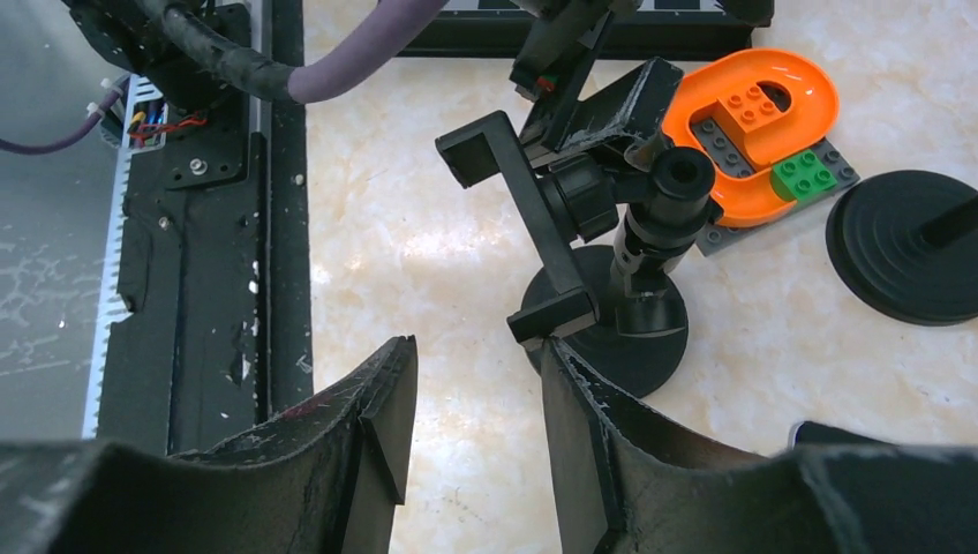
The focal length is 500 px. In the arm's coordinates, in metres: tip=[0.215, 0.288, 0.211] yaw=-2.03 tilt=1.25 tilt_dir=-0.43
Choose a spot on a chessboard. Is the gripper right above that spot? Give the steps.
Chessboard: pixel (681, 29)
Where the gripper would land: (502, 421)
Error right in the image ≈ 0.144 m
Error up in the image ≈ 0.295 m
Image right, in the arm's axes = (cos(yaw), sin(yaw)) = (cos(-2.03), sin(-2.03)) = (-0.443, -0.896)
Image up, in the arm's axes = (-sin(yaw), cos(yaw)) = (0.896, -0.443)
Move = error right × image right + error up × image up = 0.144 × (-0.443, -0.896) + 0.295 × (0.896, -0.443) = (0.201, -0.260) m
Target = tip + move = (0.215, 0.288) + (0.201, -0.260) = (0.416, 0.028) m
Distance to move = √(0.201² + (-0.260)²) = 0.329 m
Lined up (within 0.02 m)? 0.329 ≥ 0.02, so no
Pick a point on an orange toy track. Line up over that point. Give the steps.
Orange toy track: pixel (772, 133)
Where the gripper would land: (502, 421)
Error right in the image ≈ 0.199 m
Error up in the image ≈ 0.199 m
Image right, in the arm's axes = (cos(yaw), sin(yaw)) = (cos(-2.03), sin(-2.03)) = (-0.443, -0.896)
Image up, in the arm's axes = (-sin(yaw), cos(yaw)) = (0.896, -0.443)
Move = error right × image right + error up × image up = 0.199 × (-0.443, -0.896) + 0.199 × (0.896, -0.443) = (0.090, -0.266) m
Target = tip + move = (0.215, 0.288) + (0.090, -0.266) = (0.305, 0.022) m
Distance to move = √(0.090² + (-0.266)²) = 0.281 m
Lined up before the move (within 0.02 m)? 0.281 ≥ 0.02, so no
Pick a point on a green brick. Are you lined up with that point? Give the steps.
Green brick: pixel (803, 178)
Where the gripper would land: (502, 421)
Error right in the image ≈ 0.210 m
Error up in the image ≈ 0.157 m
Image right, in the arm's axes = (cos(yaw), sin(yaw)) = (cos(-2.03), sin(-2.03)) = (-0.443, -0.896)
Image up, in the arm's axes = (-sin(yaw), cos(yaw)) = (0.896, -0.443)
Move = error right × image right + error up × image up = 0.210 × (-0.443, -0.896) + 0.157 × (0.896, -0.443) = (0.048, -0.258) m
Target = tip + move = (0.215, 0.288) + (0.048, -0.258) = (0.263, 0.030) m
Distance to move = √(0.048² + (-0.258)²) = 0.262 m
Lined up (within 0.02 m)? 0.262 ≥ 0.02, so no
